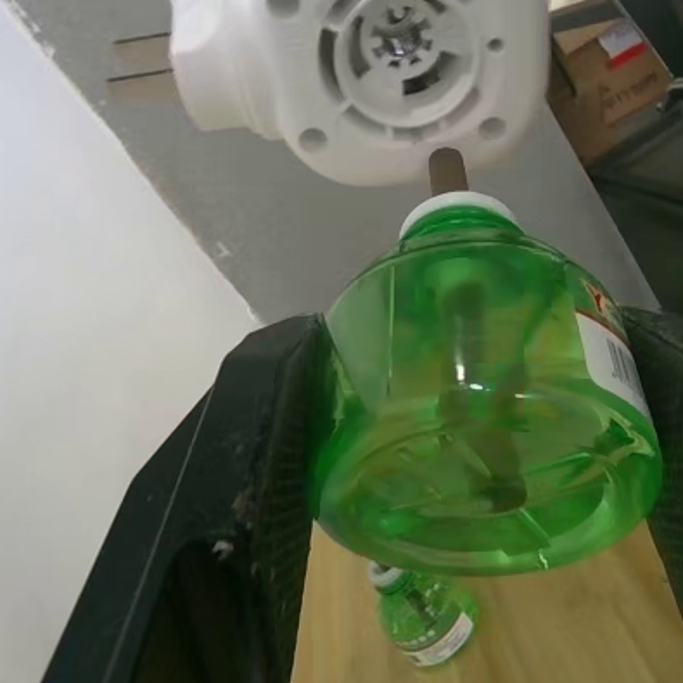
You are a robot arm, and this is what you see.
width (the bottle @ (483, 403))	3.6 centimeters.
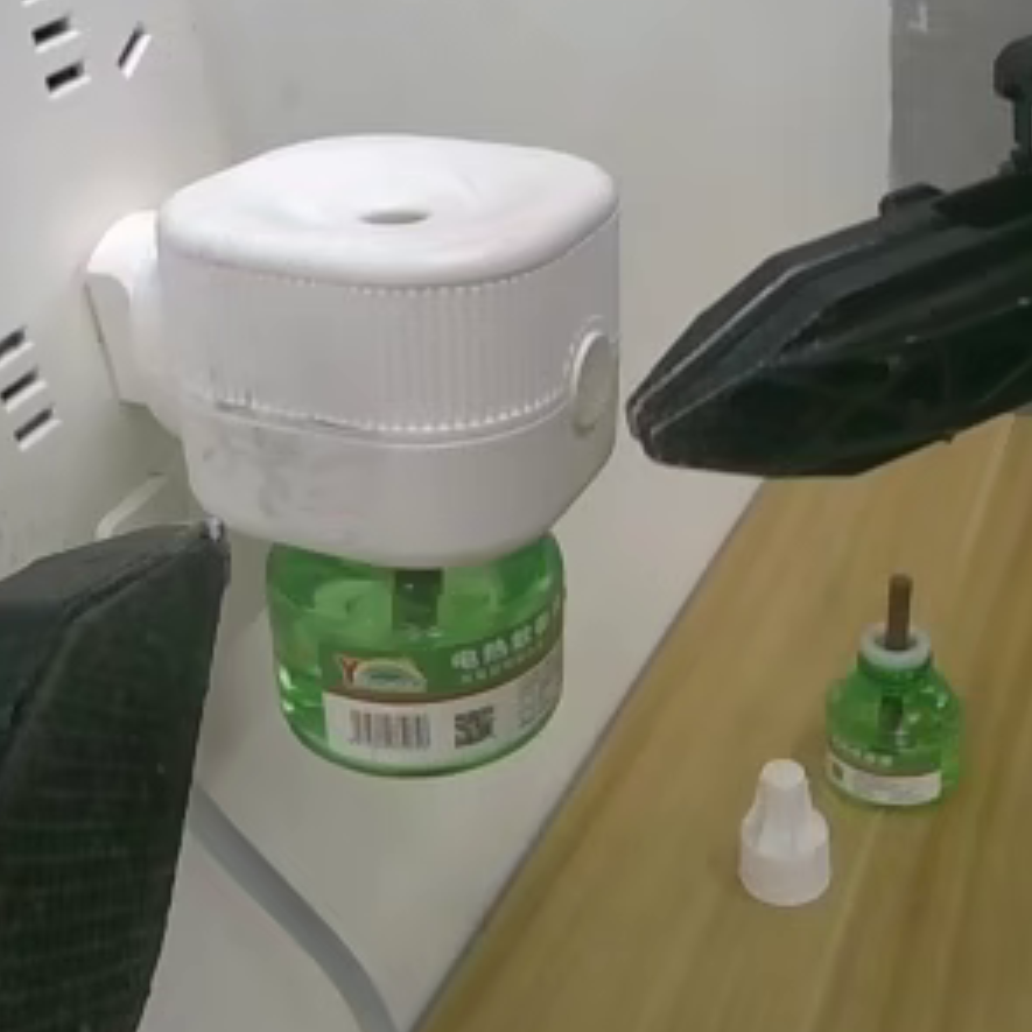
width (the white cap @ (781, 834))	2.4 centimeters.
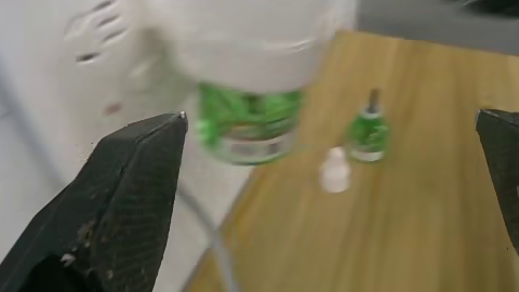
width (the small white cap @ (332, 171))	2.8 centimeters.
